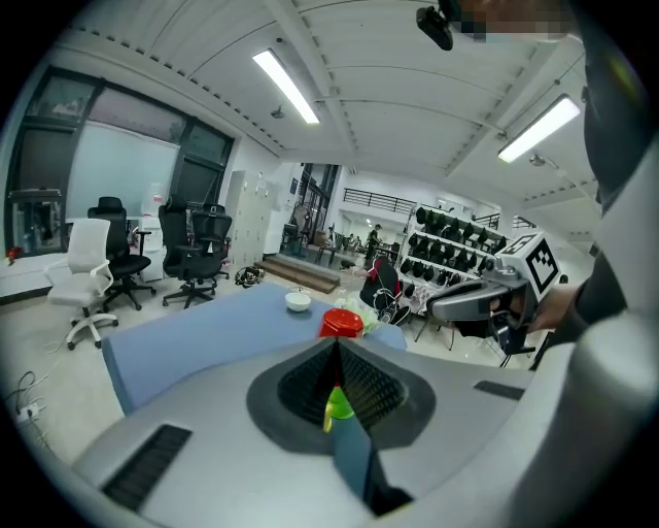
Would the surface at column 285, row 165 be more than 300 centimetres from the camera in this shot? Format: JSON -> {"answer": true}
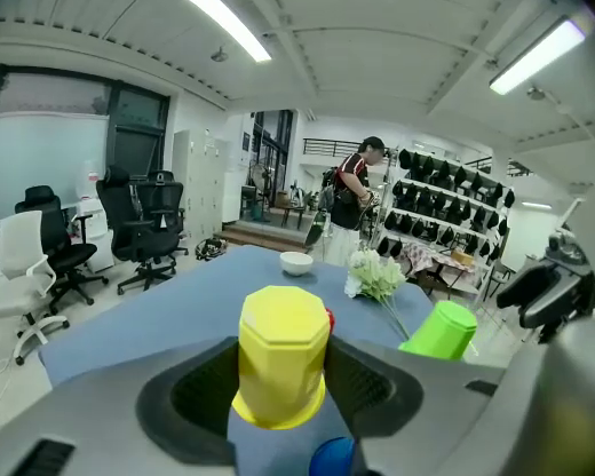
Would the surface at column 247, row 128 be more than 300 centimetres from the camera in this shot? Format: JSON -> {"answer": true}
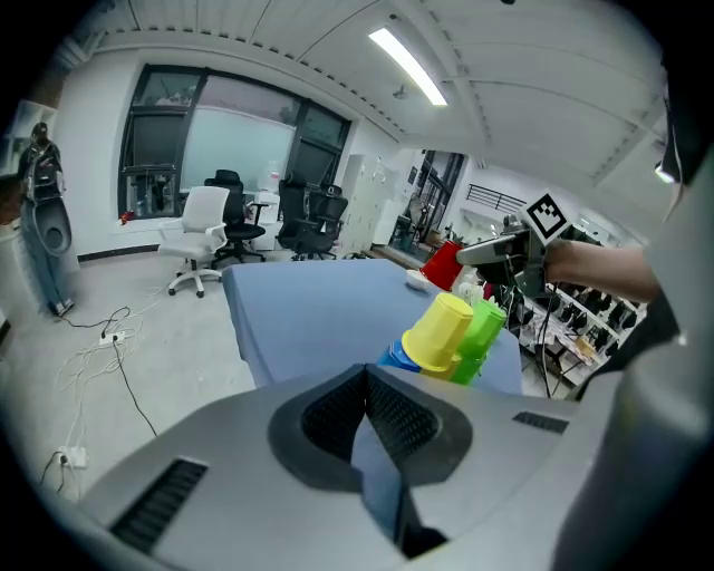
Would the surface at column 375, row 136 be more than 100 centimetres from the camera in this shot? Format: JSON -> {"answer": true}
